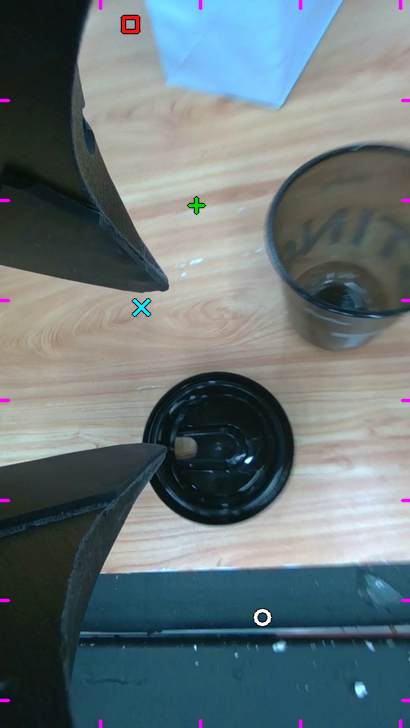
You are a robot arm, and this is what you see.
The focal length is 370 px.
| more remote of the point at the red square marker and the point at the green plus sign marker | The point at the red square marker |
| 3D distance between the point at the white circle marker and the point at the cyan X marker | 8.7 inches |
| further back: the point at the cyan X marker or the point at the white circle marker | The point at the cyan X marker |
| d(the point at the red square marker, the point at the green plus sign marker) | 9.2 inches |
